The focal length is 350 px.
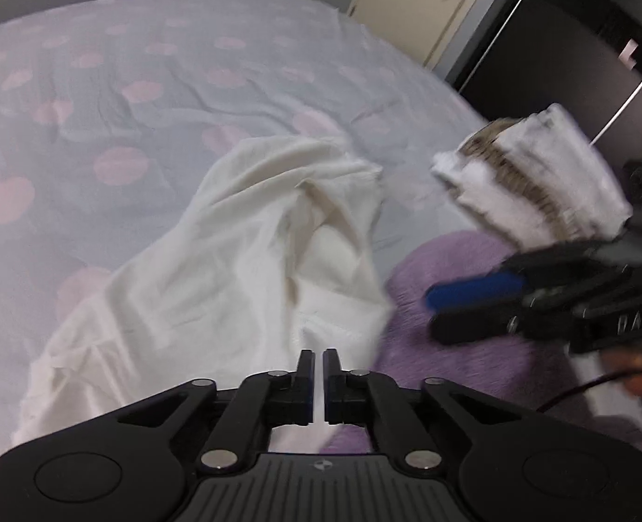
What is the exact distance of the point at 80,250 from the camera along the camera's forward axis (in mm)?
266

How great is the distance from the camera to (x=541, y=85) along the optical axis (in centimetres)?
128.5

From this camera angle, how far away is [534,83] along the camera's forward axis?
1308 mm

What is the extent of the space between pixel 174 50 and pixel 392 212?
49.1 cm

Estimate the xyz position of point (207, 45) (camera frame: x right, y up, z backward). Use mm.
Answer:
(-218, 416, -542)

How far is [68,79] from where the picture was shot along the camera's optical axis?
0.383 meters

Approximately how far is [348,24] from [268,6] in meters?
0.247

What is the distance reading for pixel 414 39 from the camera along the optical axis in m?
1.647

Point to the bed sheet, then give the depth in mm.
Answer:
[134, 104], 394 mm

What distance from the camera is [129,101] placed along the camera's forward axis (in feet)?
1.290

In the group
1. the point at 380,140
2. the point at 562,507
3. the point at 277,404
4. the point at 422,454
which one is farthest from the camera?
the point at 380,140

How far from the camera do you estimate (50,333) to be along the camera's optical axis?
0.715 ft

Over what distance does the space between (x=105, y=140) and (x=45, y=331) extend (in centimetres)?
24.4

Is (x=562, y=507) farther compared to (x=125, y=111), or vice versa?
(x=125, y=111)

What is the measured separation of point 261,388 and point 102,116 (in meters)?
0.449

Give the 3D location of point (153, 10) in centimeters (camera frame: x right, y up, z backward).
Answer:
(-41.2, 62.4, -60.6)

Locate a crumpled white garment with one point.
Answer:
(237,262)

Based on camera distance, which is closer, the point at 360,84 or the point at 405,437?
the point at 405,437

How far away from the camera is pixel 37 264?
24.1 cm

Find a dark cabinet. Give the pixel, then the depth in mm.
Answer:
(577,57), 1066 mm
